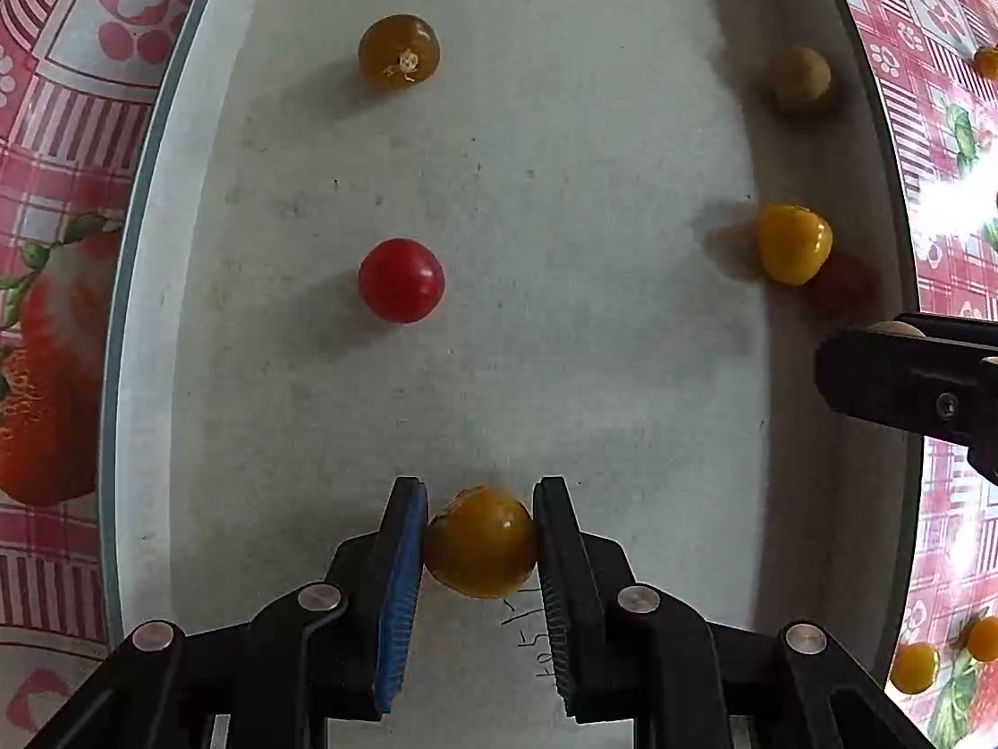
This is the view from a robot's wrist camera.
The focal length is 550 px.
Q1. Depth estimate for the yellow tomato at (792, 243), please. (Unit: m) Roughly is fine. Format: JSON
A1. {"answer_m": 0.14}

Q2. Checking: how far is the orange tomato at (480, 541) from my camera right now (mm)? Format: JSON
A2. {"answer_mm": 108}

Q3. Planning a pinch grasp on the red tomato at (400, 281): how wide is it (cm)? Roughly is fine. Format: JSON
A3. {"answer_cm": 2}

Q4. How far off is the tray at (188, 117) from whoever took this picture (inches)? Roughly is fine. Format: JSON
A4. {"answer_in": 5}

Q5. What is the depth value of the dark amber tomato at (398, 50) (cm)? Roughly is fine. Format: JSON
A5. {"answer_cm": 13}

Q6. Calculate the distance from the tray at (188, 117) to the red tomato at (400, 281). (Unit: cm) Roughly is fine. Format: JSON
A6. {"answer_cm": 8}

